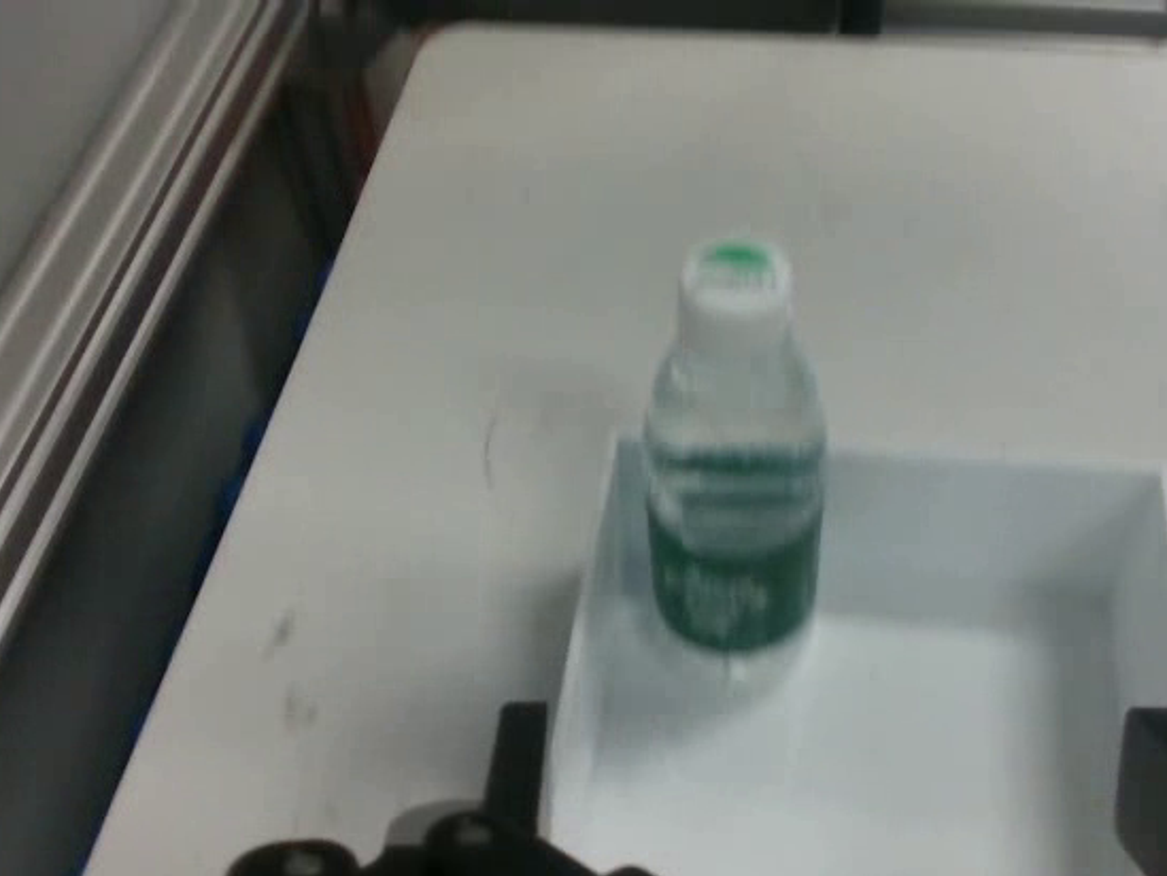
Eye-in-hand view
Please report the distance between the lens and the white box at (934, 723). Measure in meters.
0.469
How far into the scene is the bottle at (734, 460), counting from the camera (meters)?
0.384
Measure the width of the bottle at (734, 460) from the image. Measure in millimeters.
55
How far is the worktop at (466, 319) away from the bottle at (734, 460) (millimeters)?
266
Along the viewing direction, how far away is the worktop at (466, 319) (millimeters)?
615
